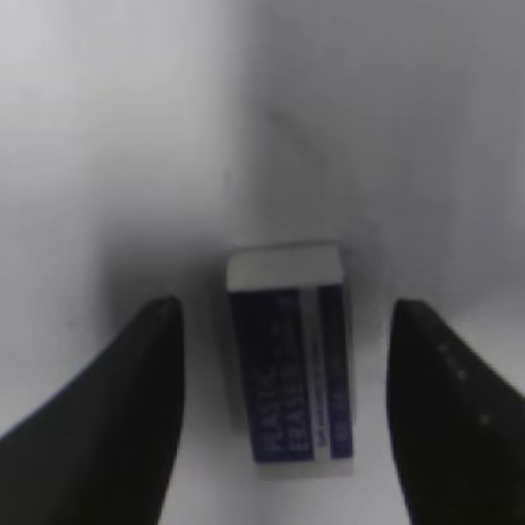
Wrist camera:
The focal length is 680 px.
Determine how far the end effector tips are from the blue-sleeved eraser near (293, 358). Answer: The gap is 0.4 cm.
